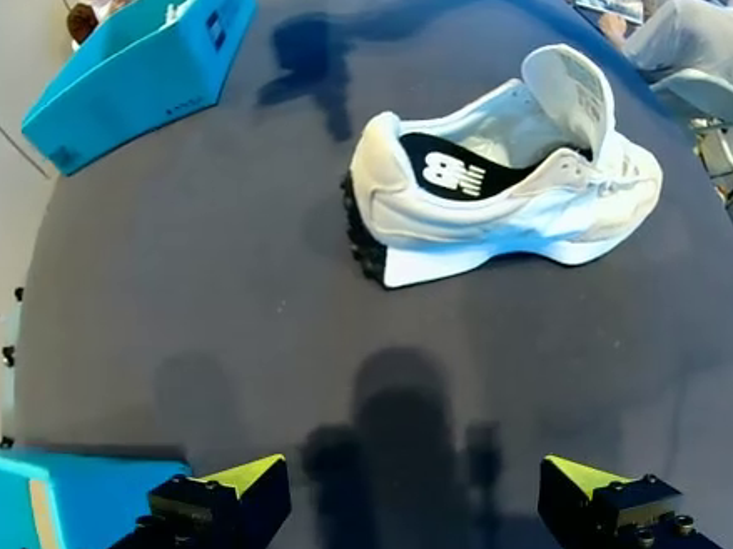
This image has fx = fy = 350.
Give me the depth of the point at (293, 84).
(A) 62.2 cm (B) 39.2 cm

B

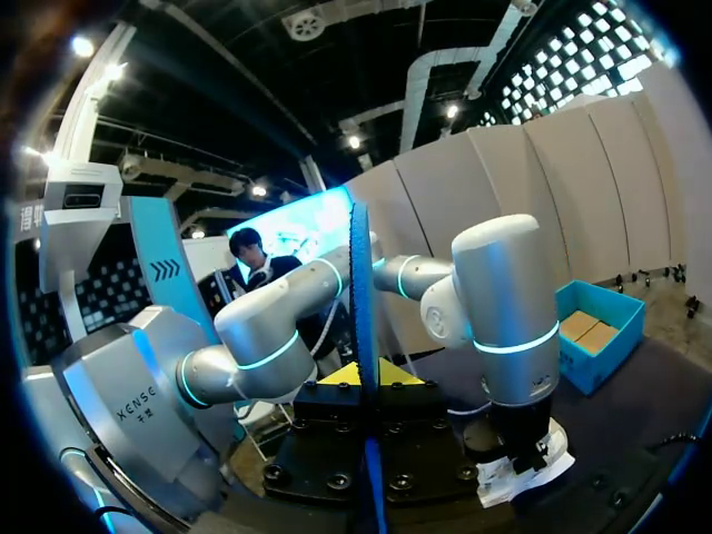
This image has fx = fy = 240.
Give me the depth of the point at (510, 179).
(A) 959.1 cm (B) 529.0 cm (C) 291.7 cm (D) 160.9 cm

D

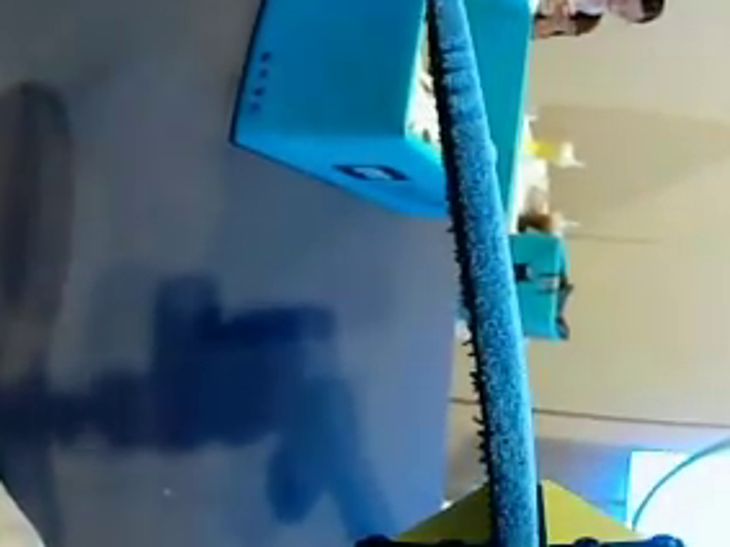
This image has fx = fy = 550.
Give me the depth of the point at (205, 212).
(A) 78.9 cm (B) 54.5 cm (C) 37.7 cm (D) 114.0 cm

C

